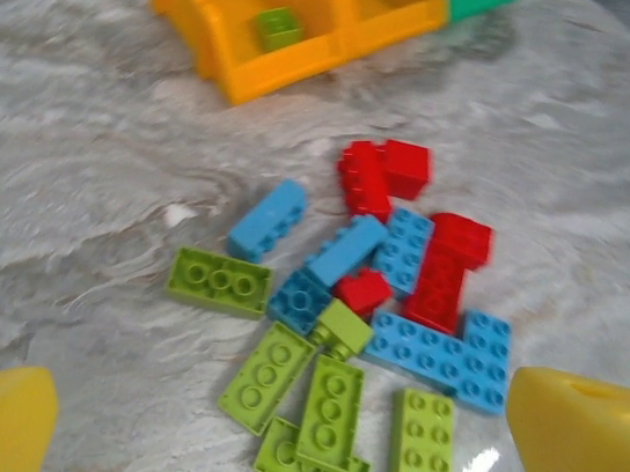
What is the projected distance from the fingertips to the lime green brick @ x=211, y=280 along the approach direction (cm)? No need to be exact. 18 cm or so.
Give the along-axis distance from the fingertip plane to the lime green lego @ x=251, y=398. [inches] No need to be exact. The lime green lego @ x=251, y=398 is 5 in ahead.
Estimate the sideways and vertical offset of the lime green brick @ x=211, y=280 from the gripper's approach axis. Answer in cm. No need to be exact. Move the gripper 4 cm to the left and 9 cm down.
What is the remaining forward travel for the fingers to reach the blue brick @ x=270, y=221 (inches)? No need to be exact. Around 8 in forward.
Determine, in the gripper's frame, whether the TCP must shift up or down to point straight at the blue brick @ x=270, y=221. To aim directly at the blue brick @ x=270, y=221, the end effector must shift, in its own frame, down.
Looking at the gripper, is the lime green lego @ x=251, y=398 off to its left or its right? Looks like left.
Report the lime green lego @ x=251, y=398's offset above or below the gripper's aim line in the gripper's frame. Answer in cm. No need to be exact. The gripper's vertical error to the lime green lego @ x=251, y=398, expressed in its own frame, is 14 cm down.
